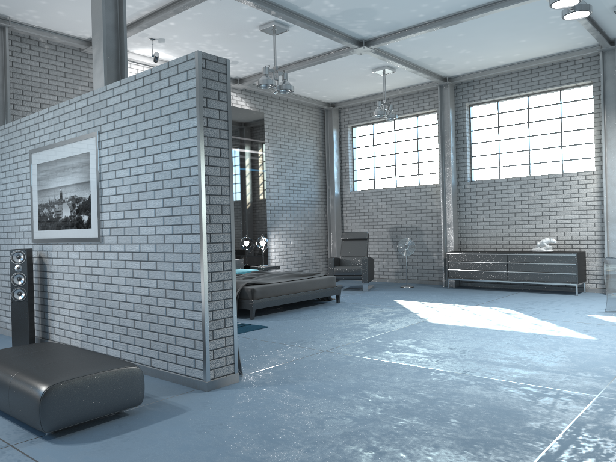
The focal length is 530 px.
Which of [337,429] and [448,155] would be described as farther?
[448,155]

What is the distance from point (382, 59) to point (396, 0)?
1.92m

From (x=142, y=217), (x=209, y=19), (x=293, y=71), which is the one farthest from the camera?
(x=293, y=71)

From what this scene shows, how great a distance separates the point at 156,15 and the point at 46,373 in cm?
511

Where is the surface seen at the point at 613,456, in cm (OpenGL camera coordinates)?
(151, -112, -264)

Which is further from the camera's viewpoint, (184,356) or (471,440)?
(184,356)

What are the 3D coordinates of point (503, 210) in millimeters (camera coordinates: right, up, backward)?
(3582, 370, -9789)

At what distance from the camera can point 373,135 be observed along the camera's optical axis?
11.8 metres

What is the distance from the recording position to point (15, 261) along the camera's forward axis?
212 inches

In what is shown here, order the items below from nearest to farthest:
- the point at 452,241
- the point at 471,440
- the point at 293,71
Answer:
1. the point at 471,440
2. the point at 293,71
3. the point at 452,241

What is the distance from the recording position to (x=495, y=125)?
10050 mm

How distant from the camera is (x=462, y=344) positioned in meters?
5.24

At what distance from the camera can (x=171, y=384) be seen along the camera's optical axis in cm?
413

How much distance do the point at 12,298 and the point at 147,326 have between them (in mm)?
1926

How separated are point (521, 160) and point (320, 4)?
199 inches

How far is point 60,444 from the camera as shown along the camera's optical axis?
2.99 meters

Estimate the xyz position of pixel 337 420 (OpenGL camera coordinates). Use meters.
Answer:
(0.18, -1.15, -3.24)

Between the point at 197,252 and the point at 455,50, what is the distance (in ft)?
21.1

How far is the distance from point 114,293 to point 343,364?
6.94 feet

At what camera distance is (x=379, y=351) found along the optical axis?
5.05m

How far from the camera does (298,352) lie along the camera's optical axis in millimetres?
5068

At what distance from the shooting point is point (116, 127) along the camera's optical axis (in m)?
4.66

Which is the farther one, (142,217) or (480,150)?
(480,150)
